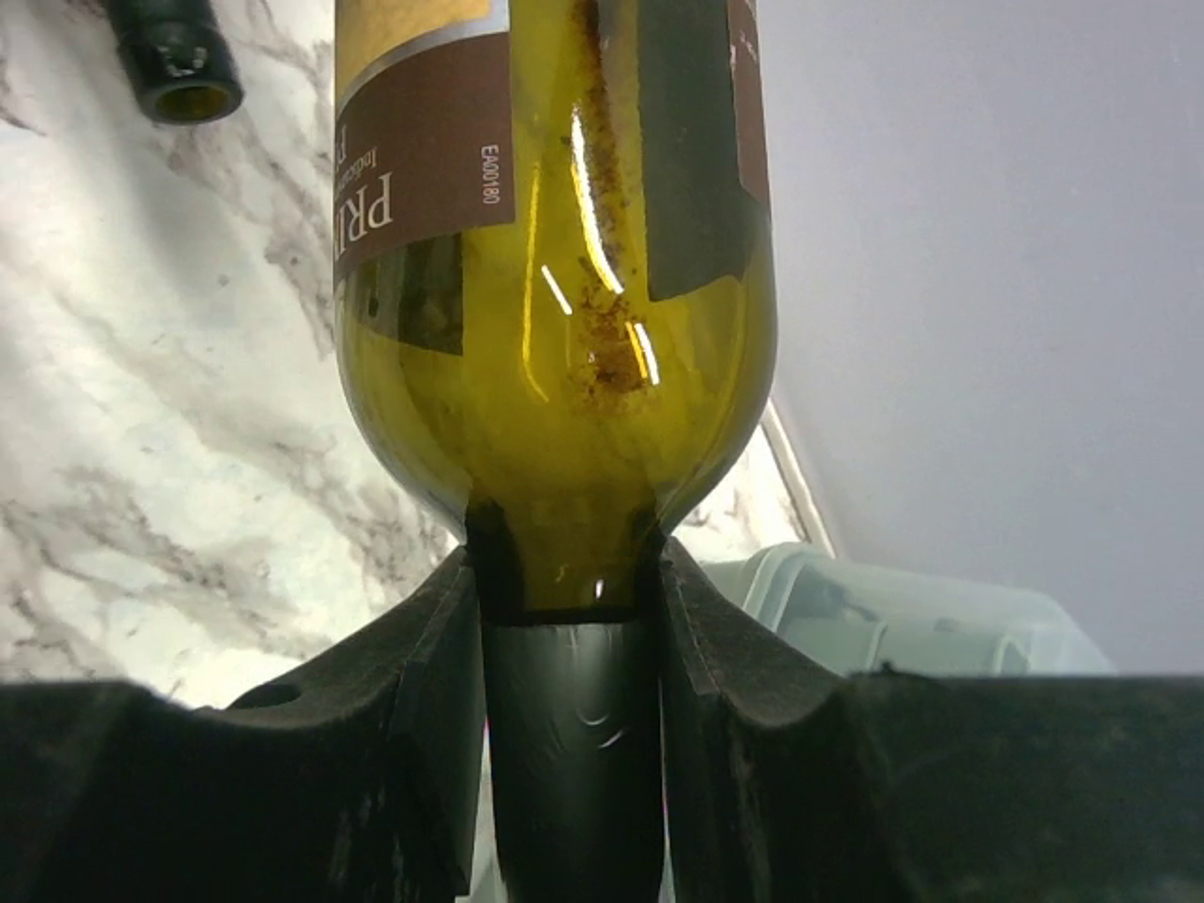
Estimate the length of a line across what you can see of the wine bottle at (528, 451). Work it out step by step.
Real size ~ 5.7 cm
Edges: (375, 451), (740, 451)
Size in pixels = 740 - 375 = 365 px
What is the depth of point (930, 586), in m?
0.261
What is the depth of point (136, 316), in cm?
26.9
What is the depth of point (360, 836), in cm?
6.6
